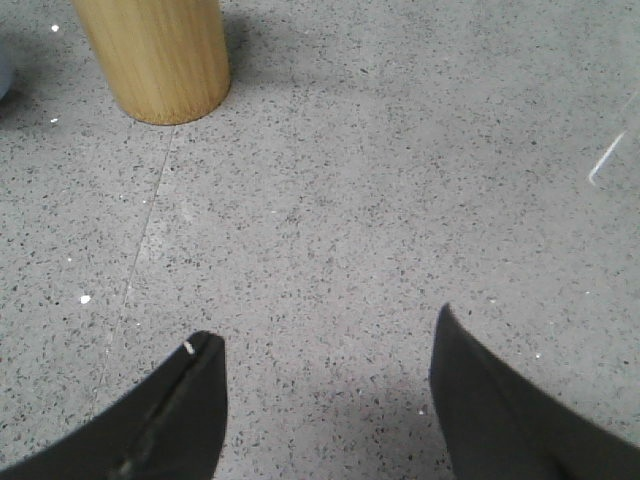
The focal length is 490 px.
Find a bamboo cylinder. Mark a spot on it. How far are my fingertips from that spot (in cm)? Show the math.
Where the fingertips would meet: at (329, 363), depth ≈ 11.7 cm
Bamboo cylinder: at (161, 50), depth ≈ 27.6 cm
Forward = object depth - fingertip depth = 27.6 - 11.7 = 15.9 cm
Right of the fingertips ≈ -8.9 cm
Down from the fingertips ≈ -13.1 cm
Total distance = sqrt(forward^2 + right^2 + down^2) = sqrt(15.9^2 + (-8.9)^2 + (-13.1)^2) = 22.4 cm
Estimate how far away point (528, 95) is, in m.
0.348
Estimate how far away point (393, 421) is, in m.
0.239
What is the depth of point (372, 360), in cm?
25.3
